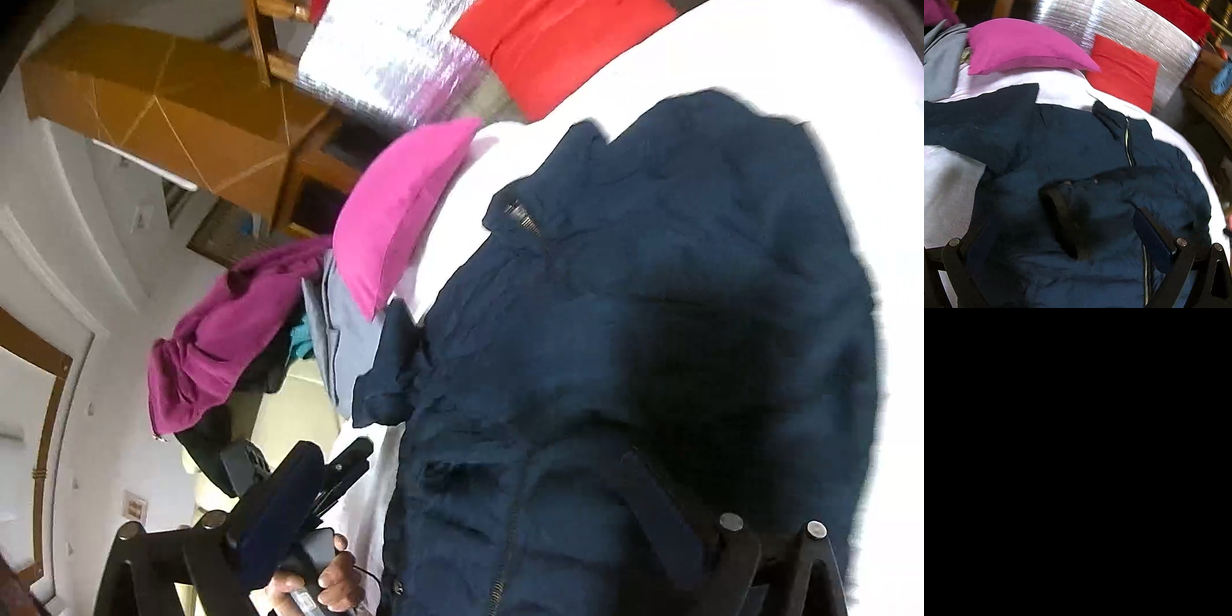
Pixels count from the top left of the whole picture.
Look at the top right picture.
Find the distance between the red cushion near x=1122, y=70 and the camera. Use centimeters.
Roughly 68.5 cm from the viewpoint.
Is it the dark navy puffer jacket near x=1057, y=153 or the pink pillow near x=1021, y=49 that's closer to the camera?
Closer: the dark navy puffer jacket
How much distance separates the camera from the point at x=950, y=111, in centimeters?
20.3 cm.
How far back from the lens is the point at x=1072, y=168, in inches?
9.4 in.
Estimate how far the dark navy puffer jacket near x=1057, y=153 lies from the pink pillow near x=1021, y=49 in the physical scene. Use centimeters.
I get 27.5 cm.
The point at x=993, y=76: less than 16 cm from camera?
No
